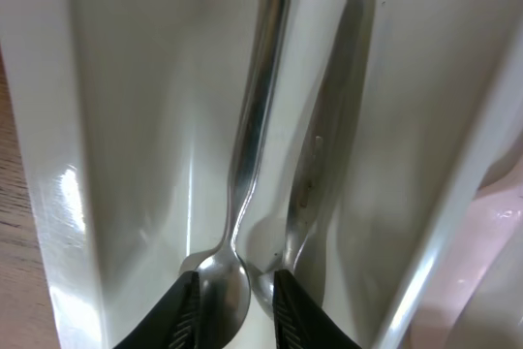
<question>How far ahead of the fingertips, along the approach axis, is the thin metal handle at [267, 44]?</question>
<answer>3.1 cm</answer>
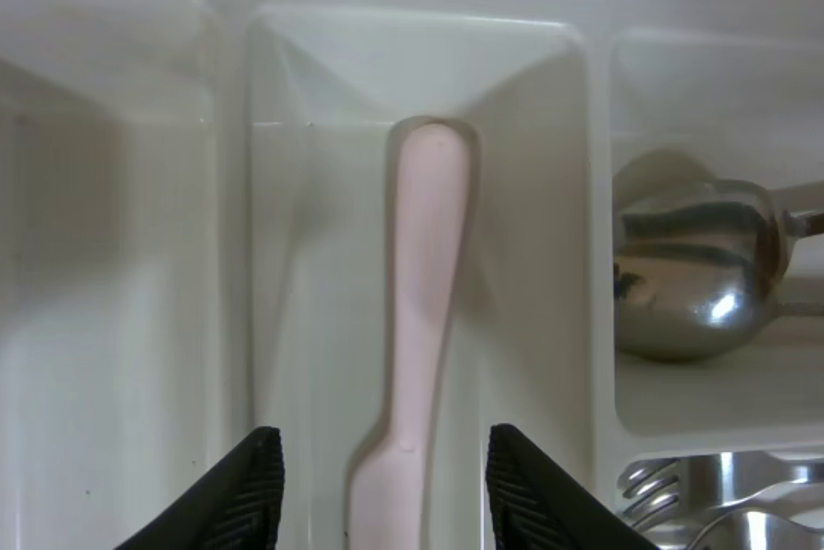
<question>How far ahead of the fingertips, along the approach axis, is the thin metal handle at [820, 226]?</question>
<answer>8.7 cm</answer>
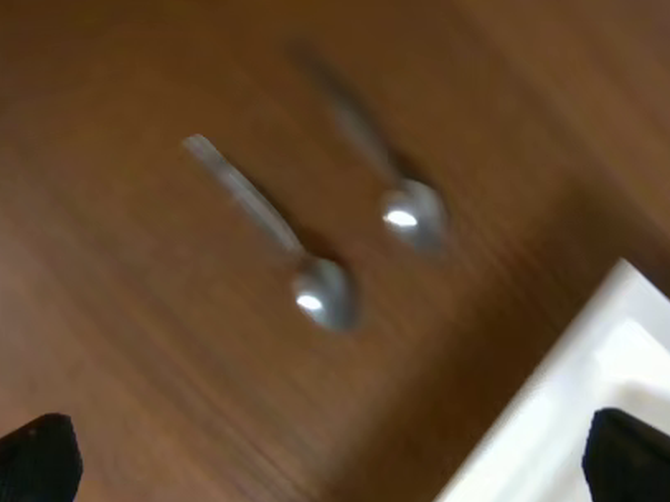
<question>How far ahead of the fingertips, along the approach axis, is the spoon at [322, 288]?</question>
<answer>18.1 cm</answer>
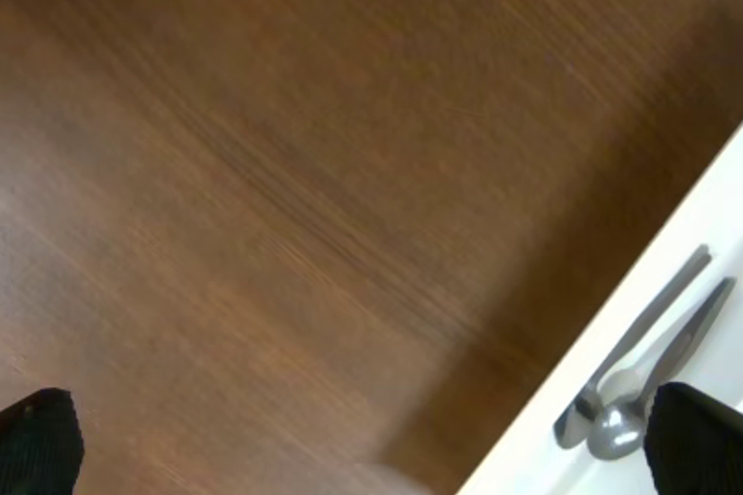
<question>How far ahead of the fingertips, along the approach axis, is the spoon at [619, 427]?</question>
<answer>19.0 cm</answer>
